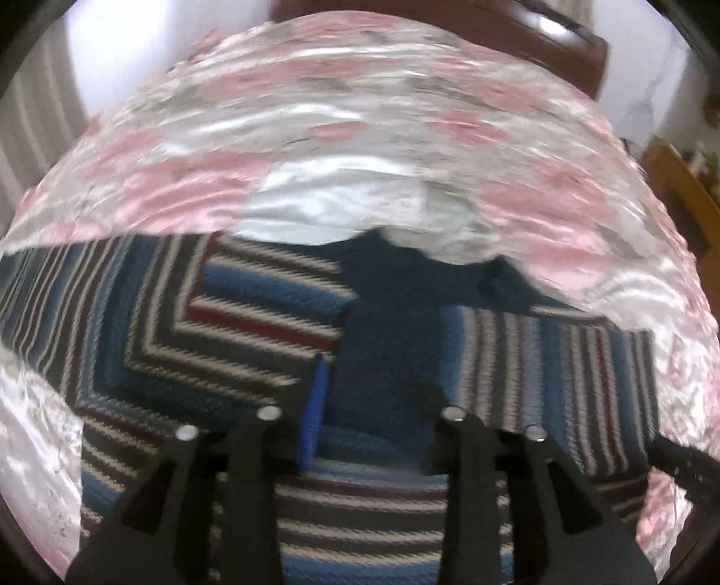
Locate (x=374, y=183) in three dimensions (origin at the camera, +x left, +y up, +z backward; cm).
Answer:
(-1.3, 11.6, -27.3)

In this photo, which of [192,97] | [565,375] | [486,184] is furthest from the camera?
[192,97]

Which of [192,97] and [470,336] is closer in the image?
[470,336]

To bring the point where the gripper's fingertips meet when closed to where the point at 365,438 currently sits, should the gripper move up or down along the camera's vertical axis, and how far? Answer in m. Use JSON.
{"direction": "down", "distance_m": 0.056}

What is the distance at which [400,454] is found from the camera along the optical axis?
157 millimetres

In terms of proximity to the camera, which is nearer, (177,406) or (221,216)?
(177,406)

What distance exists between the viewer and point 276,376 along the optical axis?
0.565ft

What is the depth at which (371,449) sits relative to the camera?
15.7cm

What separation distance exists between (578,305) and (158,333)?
1.308ft

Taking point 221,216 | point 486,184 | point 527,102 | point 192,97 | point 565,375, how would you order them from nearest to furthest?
point 565,375 → point 221,216 → point 486,184 → point 192,97 → point 527,102

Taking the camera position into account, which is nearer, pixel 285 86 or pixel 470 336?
pixel 470 336

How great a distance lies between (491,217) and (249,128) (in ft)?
1.112

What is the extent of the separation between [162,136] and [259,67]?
346 mm

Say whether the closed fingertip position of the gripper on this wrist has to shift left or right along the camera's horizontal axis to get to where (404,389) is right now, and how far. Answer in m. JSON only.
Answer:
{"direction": "right", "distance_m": 0.029}

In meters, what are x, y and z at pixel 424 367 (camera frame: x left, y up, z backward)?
(-0.044, -0.051, -0.189)

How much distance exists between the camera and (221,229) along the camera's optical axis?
0.735 feet

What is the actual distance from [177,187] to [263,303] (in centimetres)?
18.2

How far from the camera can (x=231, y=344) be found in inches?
6.96

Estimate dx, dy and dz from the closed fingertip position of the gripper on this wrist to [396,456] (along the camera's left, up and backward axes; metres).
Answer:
(-0.023, -0.069, -0.025)

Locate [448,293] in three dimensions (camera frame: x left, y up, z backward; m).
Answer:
(-0.073, 0.001, -0.225)

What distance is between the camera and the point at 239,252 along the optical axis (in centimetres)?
21.4

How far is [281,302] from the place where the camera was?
0.200m

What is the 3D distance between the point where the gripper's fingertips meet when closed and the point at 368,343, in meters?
0.064

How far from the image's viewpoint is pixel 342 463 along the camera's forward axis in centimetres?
14.9

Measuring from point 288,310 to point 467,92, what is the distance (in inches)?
26.00

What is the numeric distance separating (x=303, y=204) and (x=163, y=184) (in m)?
0.178

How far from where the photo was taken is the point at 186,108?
0.351 m
